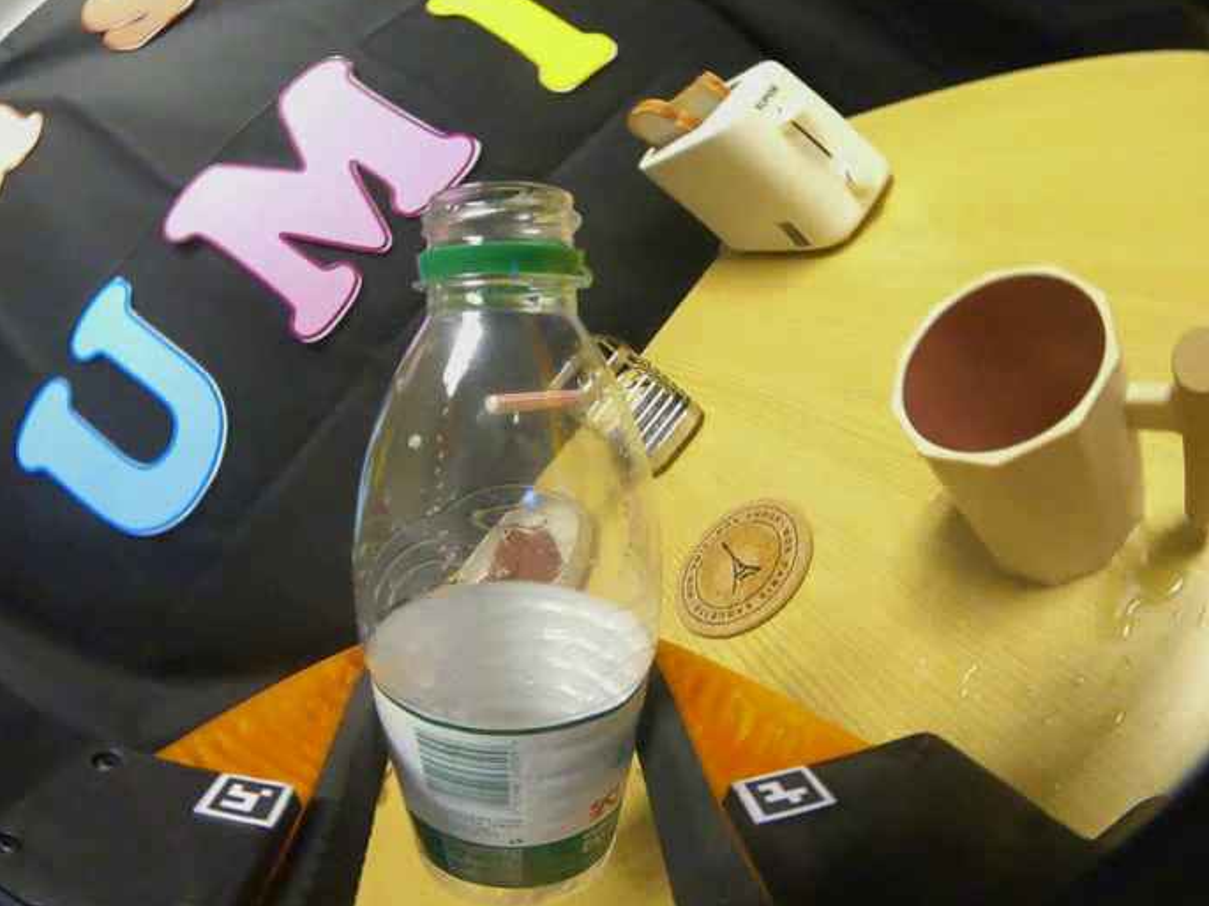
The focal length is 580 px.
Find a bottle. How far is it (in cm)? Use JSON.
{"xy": [509, 551], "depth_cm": 9.1}
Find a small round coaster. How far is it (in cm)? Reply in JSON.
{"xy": [752, 557], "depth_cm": 30.6}
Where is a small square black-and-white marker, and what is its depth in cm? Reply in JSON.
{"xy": [782, 795], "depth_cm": 6.1}
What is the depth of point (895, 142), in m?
0.510
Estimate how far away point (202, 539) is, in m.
0.639
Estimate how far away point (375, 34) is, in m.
0.625
